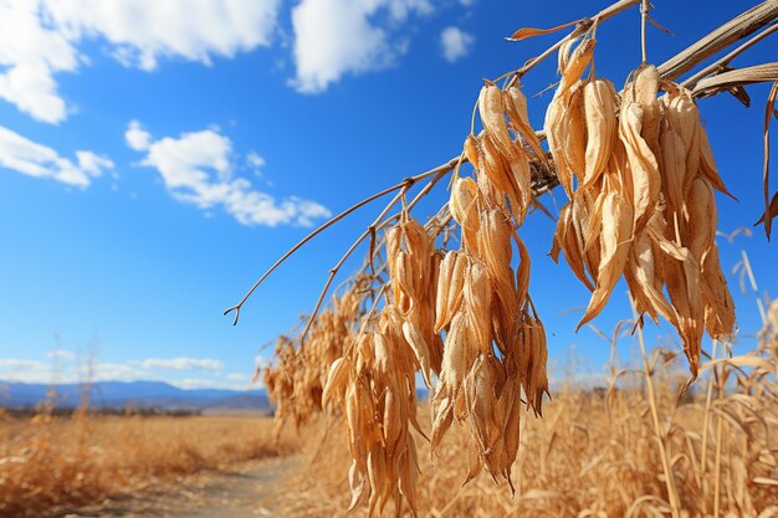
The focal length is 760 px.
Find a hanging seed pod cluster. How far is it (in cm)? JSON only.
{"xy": [491, 295], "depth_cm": 30.2}
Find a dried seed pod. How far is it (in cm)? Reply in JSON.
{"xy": [610, 250], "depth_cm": 24.9}
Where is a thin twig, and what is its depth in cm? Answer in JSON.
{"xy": [336, 219], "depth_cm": 39.7}
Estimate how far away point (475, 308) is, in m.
0.295
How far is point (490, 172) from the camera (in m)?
0.304
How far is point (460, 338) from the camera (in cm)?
30.3
